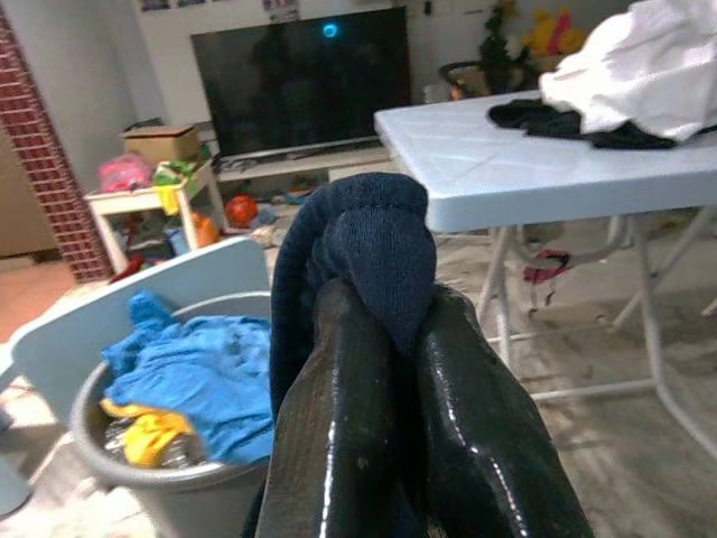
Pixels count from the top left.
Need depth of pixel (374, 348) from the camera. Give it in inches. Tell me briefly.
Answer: The depth of pixel (374, 348) is 2.7 inches.
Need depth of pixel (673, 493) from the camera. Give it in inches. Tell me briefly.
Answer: From the viewpoint of this photo, pixel (673, 493) is 34.7 inches away.
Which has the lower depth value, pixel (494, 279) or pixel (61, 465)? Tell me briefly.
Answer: Out of pixel (494, 279) and pixel (61, 465), closest to the camera is pixel (494, 279).
